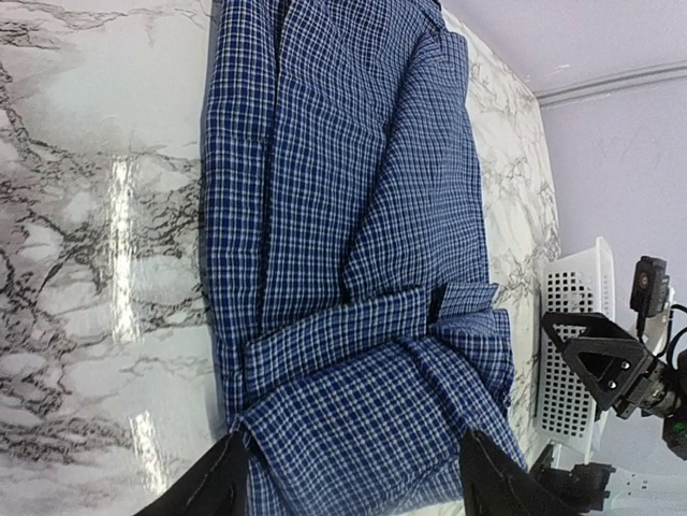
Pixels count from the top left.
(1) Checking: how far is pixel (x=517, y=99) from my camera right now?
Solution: about 0.543m
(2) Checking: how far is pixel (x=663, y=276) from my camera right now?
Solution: about 0.249m
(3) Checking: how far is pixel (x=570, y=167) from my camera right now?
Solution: about 0.679m
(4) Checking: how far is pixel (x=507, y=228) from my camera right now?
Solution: about 0.434m
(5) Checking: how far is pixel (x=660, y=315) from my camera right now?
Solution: about 0.261m
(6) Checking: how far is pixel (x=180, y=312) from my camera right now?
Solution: about 0.157m
